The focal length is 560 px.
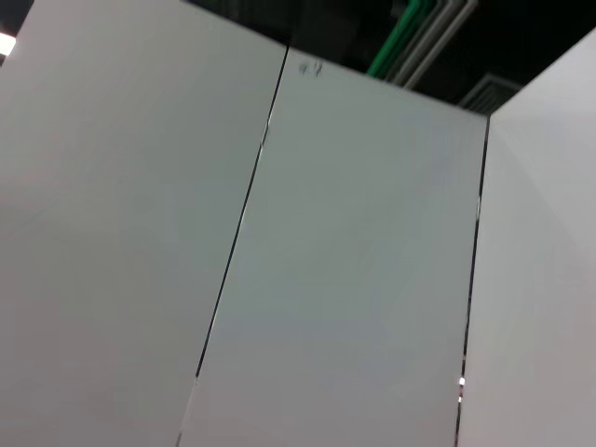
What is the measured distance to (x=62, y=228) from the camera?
2.522 ft

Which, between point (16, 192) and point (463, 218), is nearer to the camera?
point (16, 192)

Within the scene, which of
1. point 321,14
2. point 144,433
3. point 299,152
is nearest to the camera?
point 144,433

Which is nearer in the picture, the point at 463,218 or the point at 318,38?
the point at 463,218

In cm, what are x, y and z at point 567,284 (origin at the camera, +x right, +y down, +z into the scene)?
(33.6, 7.6, 72.6)

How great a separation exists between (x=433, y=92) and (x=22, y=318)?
7.982ft

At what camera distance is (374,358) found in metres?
0.839

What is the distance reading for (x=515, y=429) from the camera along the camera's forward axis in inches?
28.86

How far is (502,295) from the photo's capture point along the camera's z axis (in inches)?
33.29

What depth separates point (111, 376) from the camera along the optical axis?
29.08 inches

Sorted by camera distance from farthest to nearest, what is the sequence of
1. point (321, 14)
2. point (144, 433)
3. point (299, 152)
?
point (321, 14), point (299, 152), point (144, 433)

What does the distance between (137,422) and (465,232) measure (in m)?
0.583

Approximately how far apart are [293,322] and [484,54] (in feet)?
6.647

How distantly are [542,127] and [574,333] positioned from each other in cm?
34.2

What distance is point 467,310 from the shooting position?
90.8 centimetres

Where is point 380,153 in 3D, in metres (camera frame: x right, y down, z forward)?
(0.128, -0.120, 0.943)

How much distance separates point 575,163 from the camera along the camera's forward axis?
0.781 m

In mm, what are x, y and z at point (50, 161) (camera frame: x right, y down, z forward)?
(-350, -88, 786)

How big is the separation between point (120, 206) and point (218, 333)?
0.741ft

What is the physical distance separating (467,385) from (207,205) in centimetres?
47.4

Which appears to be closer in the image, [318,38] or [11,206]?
[11,206]

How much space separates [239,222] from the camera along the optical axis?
83.9 centimetres

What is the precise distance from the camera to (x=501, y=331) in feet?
2.694
